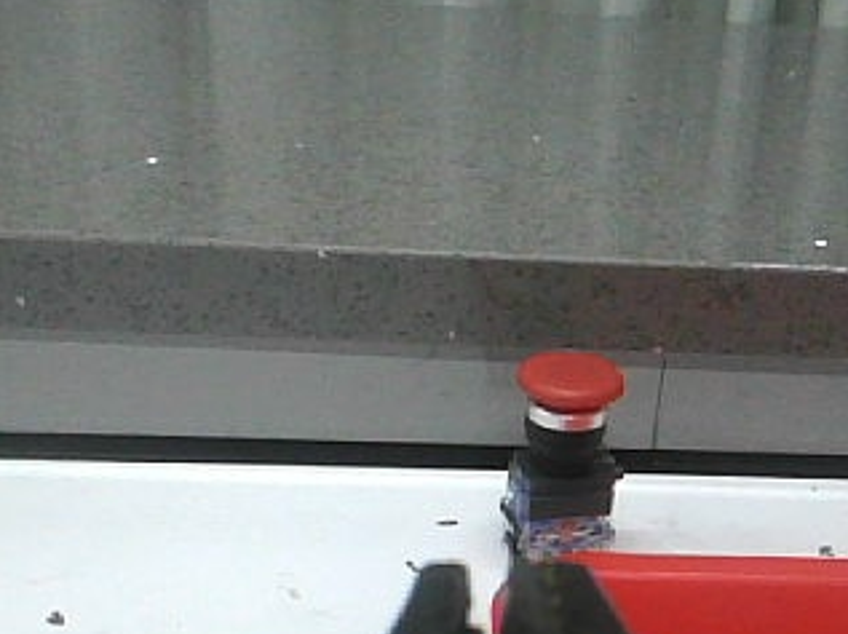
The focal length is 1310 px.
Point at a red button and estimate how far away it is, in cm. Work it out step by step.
Pixel: (557, 378)
Opposite edges: (520, 381), (624, 381)
Span in pixels = 624 - 520 = 104 px
Real span ~ 3.6 cm
Depth = focal length * real span / span in pixels = 1310 * 3.6 / 104 = 45.3 cm
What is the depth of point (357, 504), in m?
0.516
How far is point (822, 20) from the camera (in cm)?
111.2
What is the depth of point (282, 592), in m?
0.457
